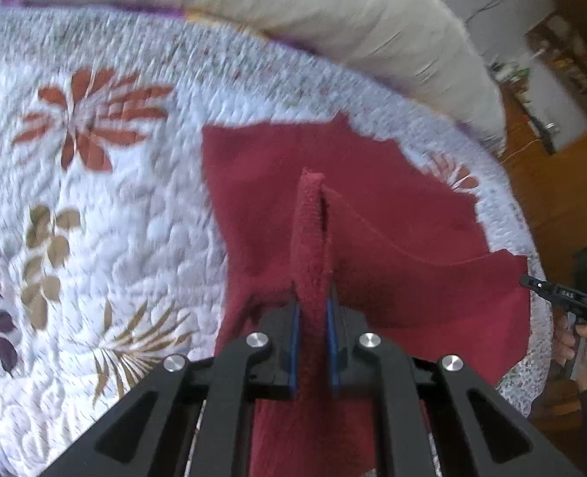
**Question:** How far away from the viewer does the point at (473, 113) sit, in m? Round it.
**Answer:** 0.62

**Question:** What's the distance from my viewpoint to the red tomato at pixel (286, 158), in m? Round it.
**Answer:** not visible

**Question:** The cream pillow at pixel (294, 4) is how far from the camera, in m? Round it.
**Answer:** 0.32

